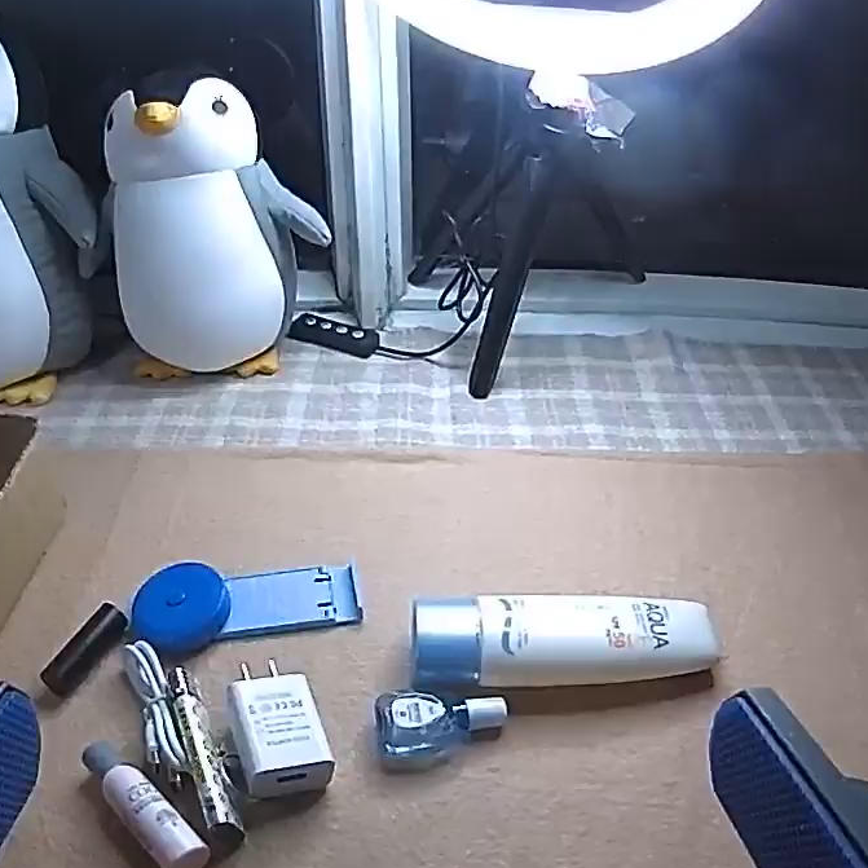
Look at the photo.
Quick check: width of the white charger? Round it.
Answer: 0.04 meters.
What's the camera's distance to the blue cap seen at [184, 602]?
Options: 0.55 meters | 0.26 meters | 0.38 meters
Answer: 0.38 meters
